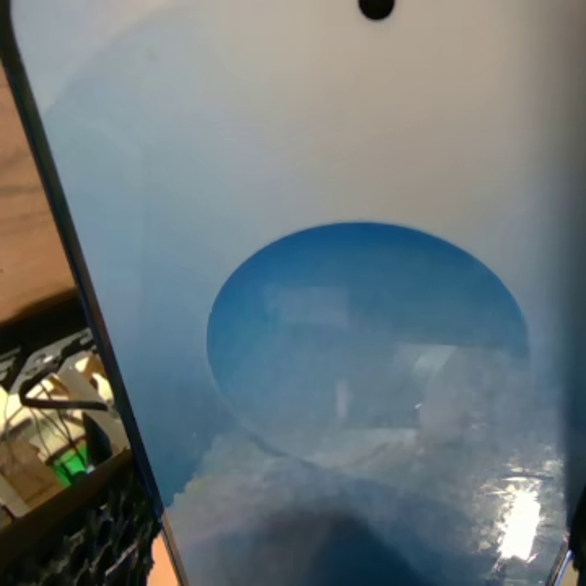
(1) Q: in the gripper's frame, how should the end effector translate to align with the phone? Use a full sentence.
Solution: Before approaching the phone, the arm must first move 0.3 cm to the right and 5.5 cm up.
